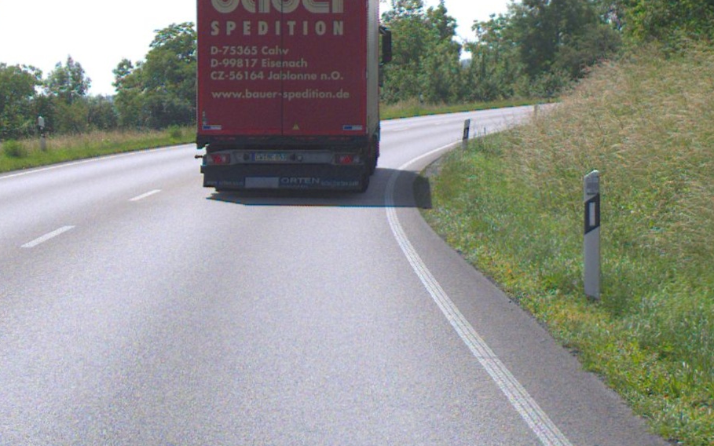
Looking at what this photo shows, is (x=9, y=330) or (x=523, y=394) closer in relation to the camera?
(x=523, y=394)

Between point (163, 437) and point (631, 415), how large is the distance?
2483 mm

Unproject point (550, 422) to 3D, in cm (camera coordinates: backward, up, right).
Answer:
(-1283, -94, 91)

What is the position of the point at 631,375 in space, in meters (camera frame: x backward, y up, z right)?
(-14.70, -0.82, 1.48)

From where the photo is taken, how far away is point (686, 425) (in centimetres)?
1242

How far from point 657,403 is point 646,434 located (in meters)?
0.95

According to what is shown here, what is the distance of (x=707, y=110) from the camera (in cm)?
3291

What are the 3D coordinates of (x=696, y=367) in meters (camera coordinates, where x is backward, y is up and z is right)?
(-15.70, -0.83, 1.96)

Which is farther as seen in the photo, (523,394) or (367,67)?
(367,67)

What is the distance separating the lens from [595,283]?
21.8 m

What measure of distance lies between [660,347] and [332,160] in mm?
23065

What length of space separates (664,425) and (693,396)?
125cm

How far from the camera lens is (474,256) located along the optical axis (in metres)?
25.9

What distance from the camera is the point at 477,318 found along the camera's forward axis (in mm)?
18697

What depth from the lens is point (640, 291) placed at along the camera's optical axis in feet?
68.4

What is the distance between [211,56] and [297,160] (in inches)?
78.3

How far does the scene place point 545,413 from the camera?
1321 cm

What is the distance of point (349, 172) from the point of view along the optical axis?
39.2m

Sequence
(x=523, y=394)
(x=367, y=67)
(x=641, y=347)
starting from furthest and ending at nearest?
1. (x=367, y=67)
2. (x=641, y=347)
3. (x=523, y=394)

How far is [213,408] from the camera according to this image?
13238 millimetres

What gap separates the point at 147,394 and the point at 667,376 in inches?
120

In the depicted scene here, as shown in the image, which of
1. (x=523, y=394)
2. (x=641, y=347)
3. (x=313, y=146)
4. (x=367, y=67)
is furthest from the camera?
(x=313, y=146)
